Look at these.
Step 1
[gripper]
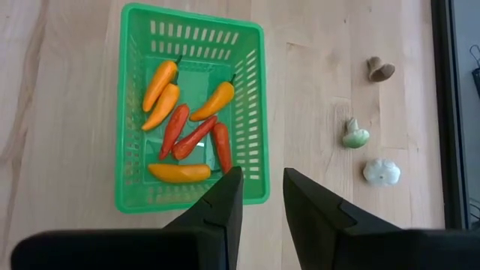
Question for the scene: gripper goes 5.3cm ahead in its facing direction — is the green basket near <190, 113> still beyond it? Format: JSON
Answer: {"estimate": true}
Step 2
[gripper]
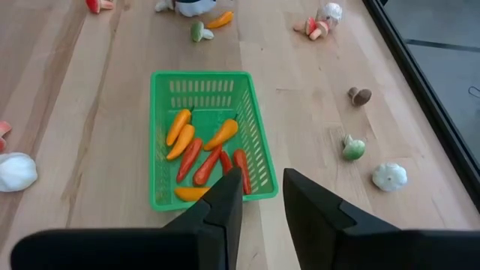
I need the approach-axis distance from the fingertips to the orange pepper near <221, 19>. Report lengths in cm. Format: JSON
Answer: {"estimate_cm": 34.9}
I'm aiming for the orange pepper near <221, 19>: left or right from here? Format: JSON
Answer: {"estimate": "left"}
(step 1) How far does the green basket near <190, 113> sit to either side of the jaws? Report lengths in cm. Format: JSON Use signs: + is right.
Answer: {"right_cm": -6.0}
